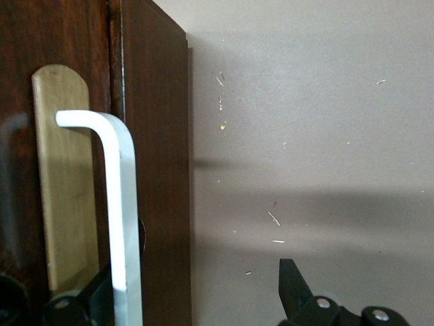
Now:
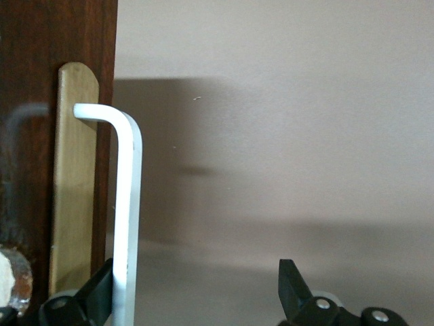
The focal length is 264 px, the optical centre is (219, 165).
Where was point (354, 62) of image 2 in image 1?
out of view
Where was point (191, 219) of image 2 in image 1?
[371, 227]
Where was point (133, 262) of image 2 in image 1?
moved
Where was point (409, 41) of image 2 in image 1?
out of view
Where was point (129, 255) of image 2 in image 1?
moved
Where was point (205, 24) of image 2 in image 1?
out of view
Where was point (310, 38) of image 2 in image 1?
out of view
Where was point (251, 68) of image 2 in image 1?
out of view
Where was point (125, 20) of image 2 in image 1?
out of view
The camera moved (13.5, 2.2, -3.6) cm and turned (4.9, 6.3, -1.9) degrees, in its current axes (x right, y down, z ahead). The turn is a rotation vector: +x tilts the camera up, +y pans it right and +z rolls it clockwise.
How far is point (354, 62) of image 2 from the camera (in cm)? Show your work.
Same point in image 1: out of view, so can't triangulate
Estimated depth: about 24.4 cm
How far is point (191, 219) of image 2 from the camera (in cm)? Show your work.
Same point in image 1: (371, 227)
Lens distortion: small
Corrected for the turn = (371, 227) rotated by (-4.9, -6.3, 1.9) degrees = (335, 252)
Parallax in x = 335 - 191 = 144 px
Pixels from centre = 335 - 219 = 116 px
Depth = (focal length * move right - pixels from centre * move ahead) / parallax = (264 * 13.5 - 116 * (-3.6)) / 144 = (3564 - (-417.6)) / 144 = 3981.6 / 144 = 27.6 cm
